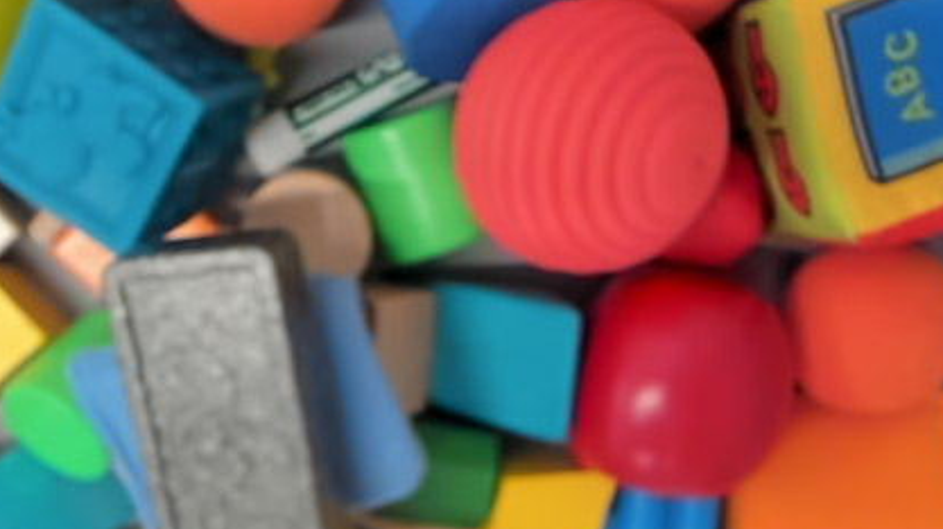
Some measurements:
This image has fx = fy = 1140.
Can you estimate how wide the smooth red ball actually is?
approximately 6.9cm
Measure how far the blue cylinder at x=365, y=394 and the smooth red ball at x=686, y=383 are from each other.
approximately 10.3cm
